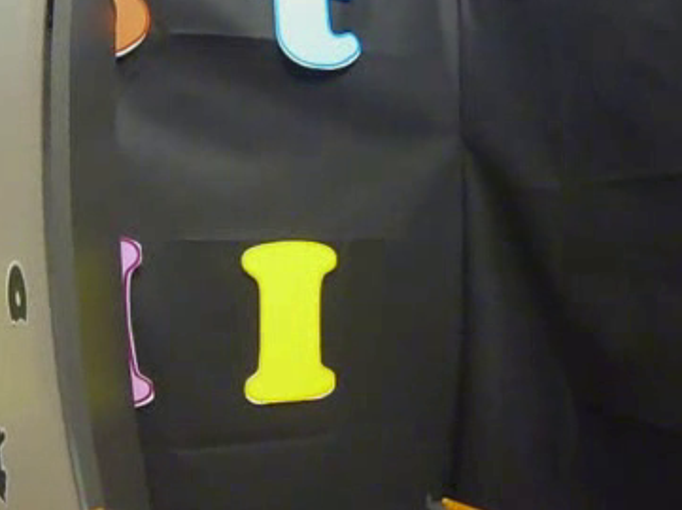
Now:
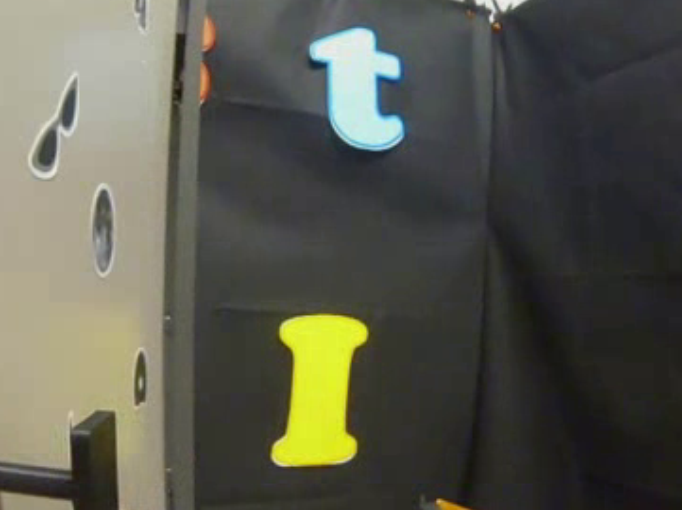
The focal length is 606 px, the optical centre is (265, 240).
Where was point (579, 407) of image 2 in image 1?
[565, 330]
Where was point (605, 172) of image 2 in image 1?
[572, 77]
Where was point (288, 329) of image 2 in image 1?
[251, 258]
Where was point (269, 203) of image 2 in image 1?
[221, 132]
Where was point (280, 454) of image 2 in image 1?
[253, 391]
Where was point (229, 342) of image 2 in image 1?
[189, 275]
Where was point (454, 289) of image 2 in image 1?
[429, 212]
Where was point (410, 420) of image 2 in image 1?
[391, 349]
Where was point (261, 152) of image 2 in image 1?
[210, 80]
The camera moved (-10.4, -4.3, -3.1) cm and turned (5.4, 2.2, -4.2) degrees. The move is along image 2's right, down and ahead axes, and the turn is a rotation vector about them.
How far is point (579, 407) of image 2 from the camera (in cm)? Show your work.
Same point in image 1: (565, 330)
Lens distortion: too large to triangulate
Depth ≈ 87.1 cm
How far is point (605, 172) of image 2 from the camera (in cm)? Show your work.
Same point in image 1: (572, 77)
Lens distortion: too large to triangulate
Depth ≈ 86.6 cm
